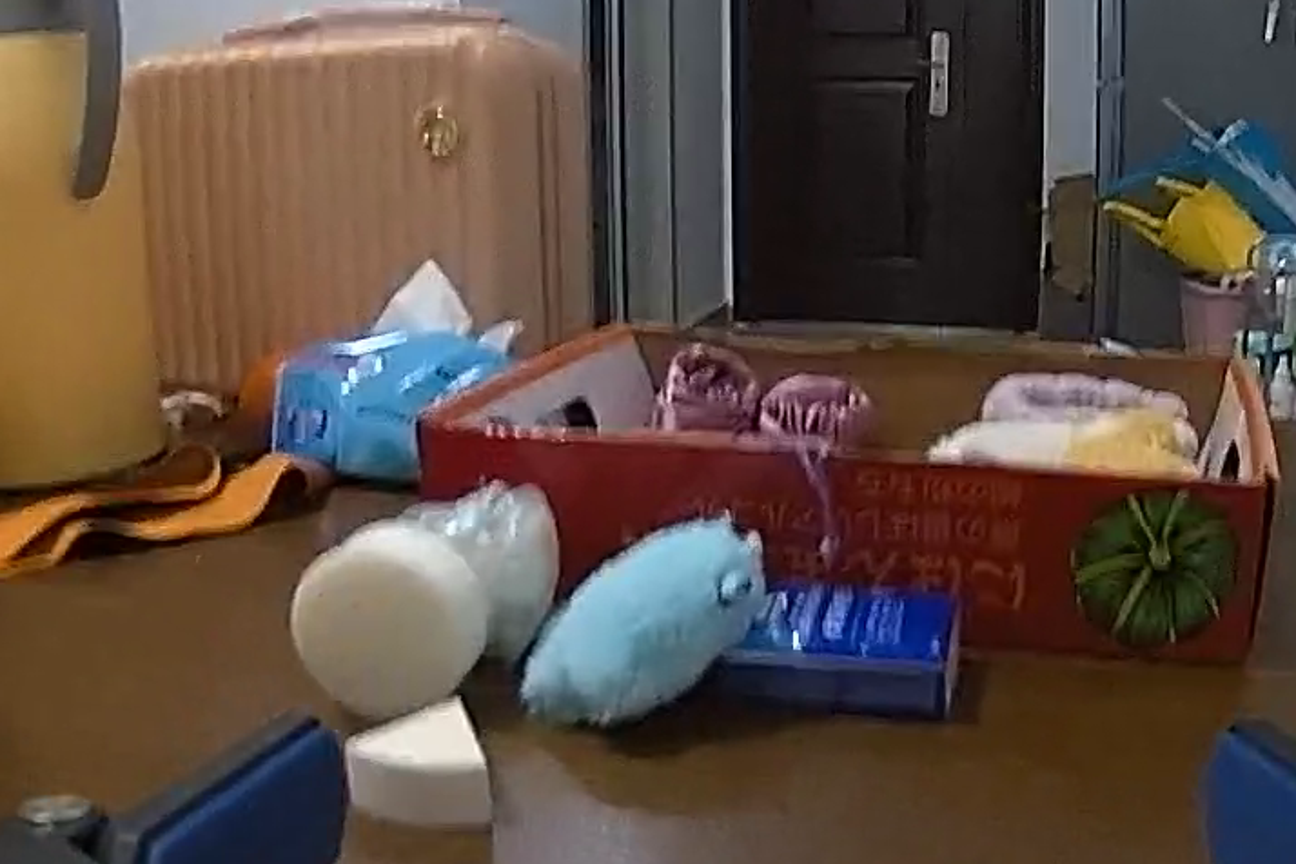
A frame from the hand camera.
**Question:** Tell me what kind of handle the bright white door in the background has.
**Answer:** The door in the background is dark brown rather than white, and it has a silver metal handle.

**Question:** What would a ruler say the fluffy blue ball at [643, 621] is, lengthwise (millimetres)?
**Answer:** 90mm.

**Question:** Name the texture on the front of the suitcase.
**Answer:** Vertical ridges

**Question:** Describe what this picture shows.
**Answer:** A brown tabletop holds a red open box with soft items inside, a fluffy light blue plush, white pieces, a blue box and a tissue pack, with a suitcase and a door behind.

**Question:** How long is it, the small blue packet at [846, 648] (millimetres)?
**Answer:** 68mm.

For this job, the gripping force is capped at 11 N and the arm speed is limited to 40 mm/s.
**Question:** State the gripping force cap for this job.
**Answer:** The gripping force is capped at 11 N.

